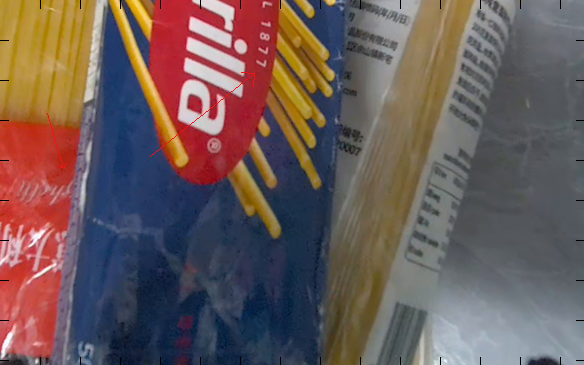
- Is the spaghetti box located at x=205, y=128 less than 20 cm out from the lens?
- yes
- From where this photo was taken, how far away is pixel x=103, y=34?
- about 13.0 cm
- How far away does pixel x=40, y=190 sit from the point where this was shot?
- about 15.8 cm
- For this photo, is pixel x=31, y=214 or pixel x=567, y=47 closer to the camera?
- pixel x=31, y=214
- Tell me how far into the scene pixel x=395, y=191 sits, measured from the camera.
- about 16.0 cm
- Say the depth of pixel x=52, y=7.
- about 16.2 cm
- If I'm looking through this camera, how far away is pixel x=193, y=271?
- about 12.3 cm
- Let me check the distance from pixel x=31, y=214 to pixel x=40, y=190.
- about 0.7 cm
